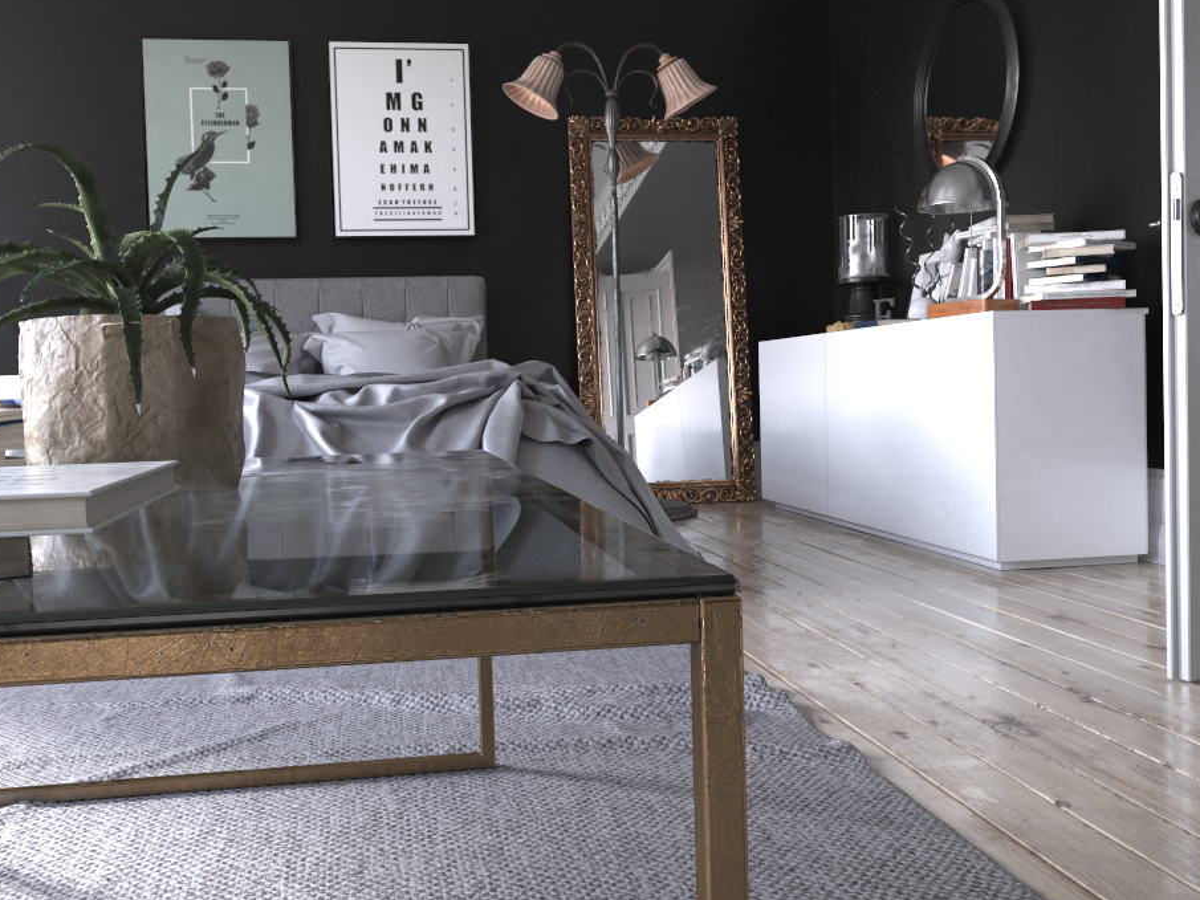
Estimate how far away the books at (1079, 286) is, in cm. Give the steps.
Edge pixels: (1024, 290), (1126, 286)
True size ≈ 35.8 cm
Size in the image = √((1126 - 1024)² + (290 - 286)²) = 102 px
Focal length ≈ 1180 px
Depth = focal length × true size / size in the image = 1180 × 35.8 / 102 = 414.2 cm
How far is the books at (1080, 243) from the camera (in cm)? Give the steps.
Edge pixels: (1030, 252), (1133, 242)
True size ≈ 36.6 cm
Size in the image = √((1133 - 1030)² + (252 - 242)²) = 103 px
Depth = focal length × true size / size in the image = 1180 × 36.6 / 103 = 419.3 cm
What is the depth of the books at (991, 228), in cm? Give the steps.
Edge pixels: (955, 232), (1053, 221)
True size ≈ 38.6 cm
Size in the image = √((1053 - 955)² + (232 - 221)²) = 99 px
Depth = focal length × true size / size in the image = 1180 × 38.6 / 99 = 460.1 cm
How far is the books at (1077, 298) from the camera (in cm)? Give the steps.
Edge pixels: (1020, 298), (1133, 297)
True size ≈ 39.7 cm
Size in the image = √((1133 - 1020)² + (298 - 297)²) = 113 px
Depth = focal length × true size / size in the image = 1180 × 39.7 / 113 = 414.6 cm
